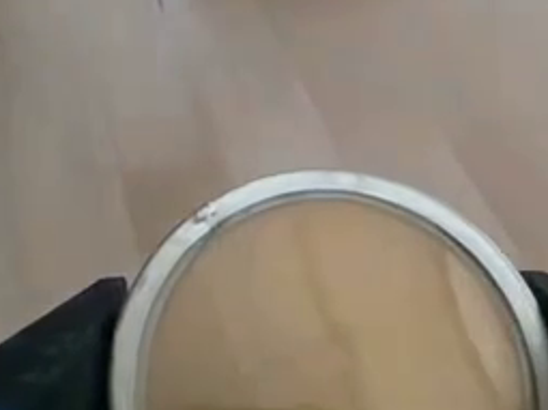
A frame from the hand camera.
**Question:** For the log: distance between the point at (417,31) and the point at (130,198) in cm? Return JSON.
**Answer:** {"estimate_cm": 16.9}

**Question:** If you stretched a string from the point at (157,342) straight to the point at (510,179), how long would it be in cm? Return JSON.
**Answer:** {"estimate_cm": 23.9}

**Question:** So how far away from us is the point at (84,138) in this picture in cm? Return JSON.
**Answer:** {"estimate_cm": 32.5}

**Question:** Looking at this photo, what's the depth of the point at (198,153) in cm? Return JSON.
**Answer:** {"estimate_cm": 31.5}

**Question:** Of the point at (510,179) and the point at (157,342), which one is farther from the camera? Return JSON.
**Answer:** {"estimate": "point at (510,179)"}

